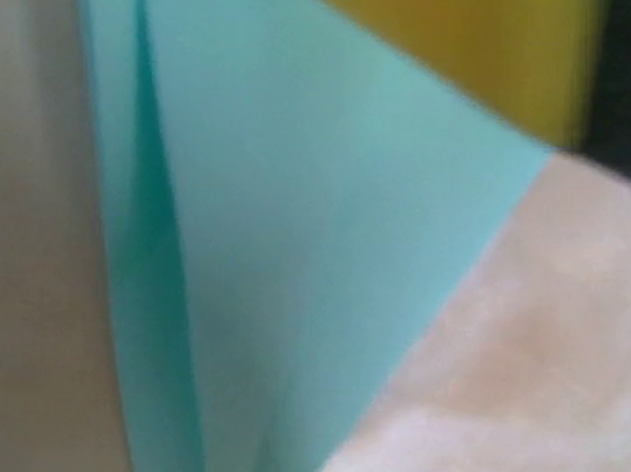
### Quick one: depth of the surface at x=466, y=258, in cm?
~10.8 centimetres

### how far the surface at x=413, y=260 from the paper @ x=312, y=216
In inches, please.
~0.7 inches

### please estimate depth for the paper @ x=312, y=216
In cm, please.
~9.3 centimetres

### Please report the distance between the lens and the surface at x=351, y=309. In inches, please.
~3.9 inches

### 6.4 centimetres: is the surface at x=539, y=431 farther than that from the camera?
yep

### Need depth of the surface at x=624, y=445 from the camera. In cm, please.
~14.2 centimetres

